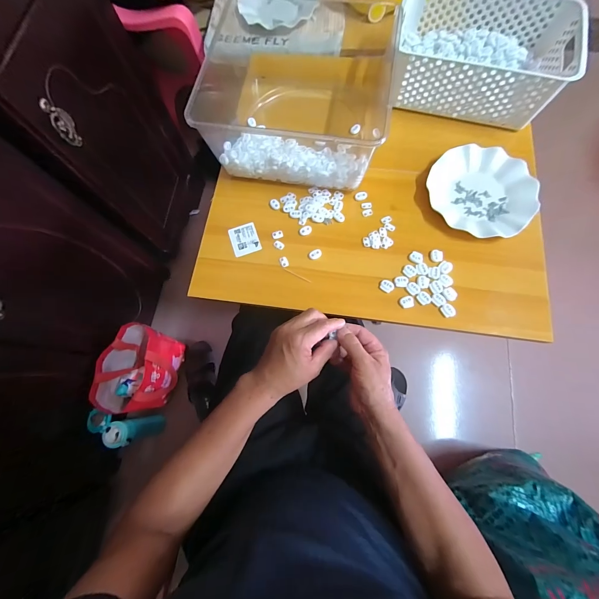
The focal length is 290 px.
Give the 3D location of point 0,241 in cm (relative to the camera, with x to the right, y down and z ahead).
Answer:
(-51.6, -10.0, 49.4)

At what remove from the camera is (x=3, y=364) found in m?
0.56

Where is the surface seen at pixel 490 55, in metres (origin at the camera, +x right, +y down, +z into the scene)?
(0.369, -0.473, 0.556)

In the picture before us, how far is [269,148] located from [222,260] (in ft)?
0.76

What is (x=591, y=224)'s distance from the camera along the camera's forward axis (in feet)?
4.25

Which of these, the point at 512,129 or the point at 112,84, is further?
the point at 112,84

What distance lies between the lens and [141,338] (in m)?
0.81

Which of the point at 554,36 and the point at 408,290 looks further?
the point at 554,36

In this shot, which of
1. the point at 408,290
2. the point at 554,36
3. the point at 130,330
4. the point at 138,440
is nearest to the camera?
the point at 408,290

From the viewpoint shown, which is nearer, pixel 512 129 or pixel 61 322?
pixel 512 129

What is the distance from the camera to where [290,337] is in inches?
14.32

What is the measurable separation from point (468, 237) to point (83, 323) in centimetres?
88.7

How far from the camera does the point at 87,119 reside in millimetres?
596

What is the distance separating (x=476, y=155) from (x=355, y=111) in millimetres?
253

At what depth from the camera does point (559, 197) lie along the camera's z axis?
4.875ft

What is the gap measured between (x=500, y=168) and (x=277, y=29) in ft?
1.91

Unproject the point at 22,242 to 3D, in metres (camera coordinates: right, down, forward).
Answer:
(-0.517, -0.106, 0.536)

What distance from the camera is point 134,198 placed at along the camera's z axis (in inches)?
30.43

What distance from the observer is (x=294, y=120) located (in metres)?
0.60

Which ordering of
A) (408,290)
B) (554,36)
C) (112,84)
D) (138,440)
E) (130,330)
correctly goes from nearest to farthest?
(408,290), (554,36), (112,84), (130,330), (138,440)

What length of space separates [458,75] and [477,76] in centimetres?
3.0

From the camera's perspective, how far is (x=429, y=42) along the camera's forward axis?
585 mm

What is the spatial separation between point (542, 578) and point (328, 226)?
62.8 centimetres
